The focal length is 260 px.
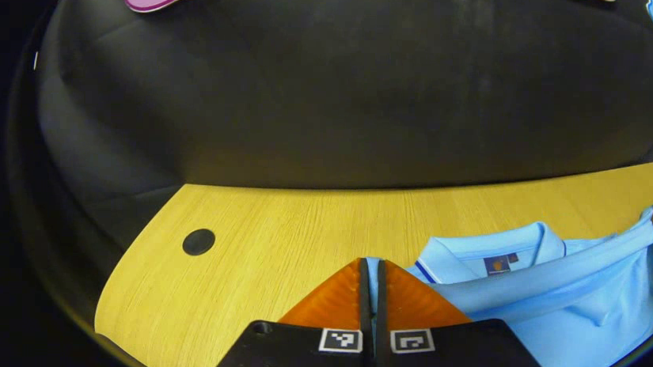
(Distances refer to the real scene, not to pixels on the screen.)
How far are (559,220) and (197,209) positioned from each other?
20.52 inches

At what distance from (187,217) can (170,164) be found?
120 mm

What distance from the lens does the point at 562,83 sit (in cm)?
17.3

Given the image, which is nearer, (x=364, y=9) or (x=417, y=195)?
(x=364, y=9)

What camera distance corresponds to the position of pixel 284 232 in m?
0.31

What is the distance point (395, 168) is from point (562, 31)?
292 mm

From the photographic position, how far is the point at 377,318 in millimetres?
85

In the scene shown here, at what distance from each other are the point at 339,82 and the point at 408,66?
0.07 m

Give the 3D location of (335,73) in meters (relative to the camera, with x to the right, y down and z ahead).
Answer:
(0.005, -0.126, 0.236)

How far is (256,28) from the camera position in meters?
0.21

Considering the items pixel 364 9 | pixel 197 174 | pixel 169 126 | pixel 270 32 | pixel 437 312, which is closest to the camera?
pixel 437 312

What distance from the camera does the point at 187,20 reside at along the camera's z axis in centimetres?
20.4

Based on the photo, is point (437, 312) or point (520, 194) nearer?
point (437, 312)

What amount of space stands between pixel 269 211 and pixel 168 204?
0.674ft

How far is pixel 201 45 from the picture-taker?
22.8 centimetres

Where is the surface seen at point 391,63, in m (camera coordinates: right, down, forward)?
(0.060, -0.134, 0.217)

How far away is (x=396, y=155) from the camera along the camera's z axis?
301mm

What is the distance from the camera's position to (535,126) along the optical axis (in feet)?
0.74

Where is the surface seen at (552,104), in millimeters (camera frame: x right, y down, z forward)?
(265, -100, 196)

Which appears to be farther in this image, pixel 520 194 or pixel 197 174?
pixel 197 174

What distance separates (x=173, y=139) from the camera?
0.34 metres

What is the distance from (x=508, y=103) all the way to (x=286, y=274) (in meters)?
0.33

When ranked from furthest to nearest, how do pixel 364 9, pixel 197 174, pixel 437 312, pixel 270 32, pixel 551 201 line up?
pixel 197 174
pixel 551 201
pixel 270 32
pixel 364 9
pixel 437 312
